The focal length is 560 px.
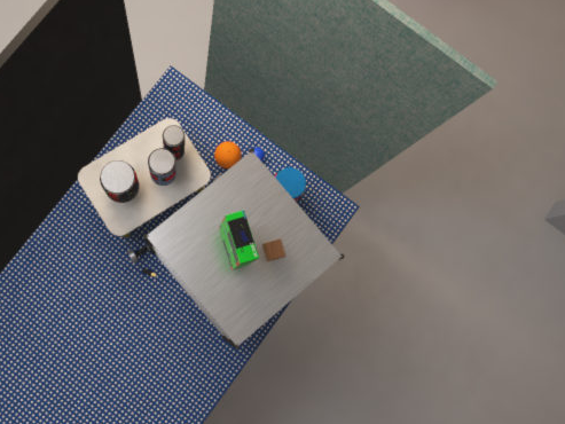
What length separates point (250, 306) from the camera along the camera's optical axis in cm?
117.3

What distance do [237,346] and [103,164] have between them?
0.589m

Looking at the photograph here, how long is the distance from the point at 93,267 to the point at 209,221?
0.476 meters

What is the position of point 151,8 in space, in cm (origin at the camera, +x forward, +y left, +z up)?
(254.0, 59.1, 92.0)

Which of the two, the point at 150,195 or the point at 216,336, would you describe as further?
the point at 216,336

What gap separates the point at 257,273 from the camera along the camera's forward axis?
1188 mm

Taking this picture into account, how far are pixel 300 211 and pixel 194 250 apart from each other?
0.244m

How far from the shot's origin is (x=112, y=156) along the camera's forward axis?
4.600 ft

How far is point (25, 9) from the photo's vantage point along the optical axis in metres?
2.435

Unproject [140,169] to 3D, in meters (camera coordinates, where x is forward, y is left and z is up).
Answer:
(1.409, 0.361, 0.110)

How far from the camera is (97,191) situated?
1.380m

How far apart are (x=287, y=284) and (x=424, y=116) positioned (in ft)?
1.958

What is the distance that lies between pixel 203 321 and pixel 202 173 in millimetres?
401

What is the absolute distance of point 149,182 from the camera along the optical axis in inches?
55.42

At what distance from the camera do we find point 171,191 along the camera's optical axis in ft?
4.639

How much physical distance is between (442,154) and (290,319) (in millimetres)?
1021

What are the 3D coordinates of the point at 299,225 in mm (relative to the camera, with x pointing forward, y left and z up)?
(1221, -35, -29)

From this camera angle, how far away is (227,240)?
1098 millimetres

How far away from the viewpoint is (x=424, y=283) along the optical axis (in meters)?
2.551
